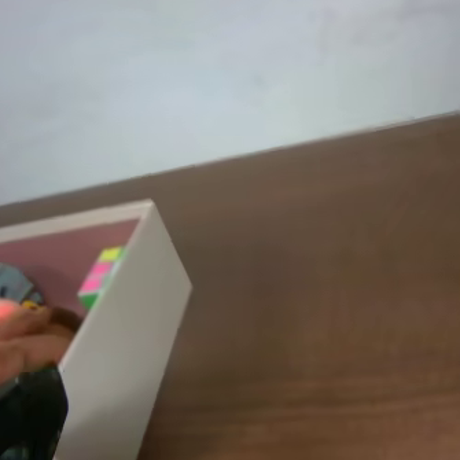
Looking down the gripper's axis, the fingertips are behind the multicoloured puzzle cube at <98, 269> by 0.228 metres.
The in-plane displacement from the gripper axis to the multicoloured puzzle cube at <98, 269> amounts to 0.143 metres left and 0.107 metres down.
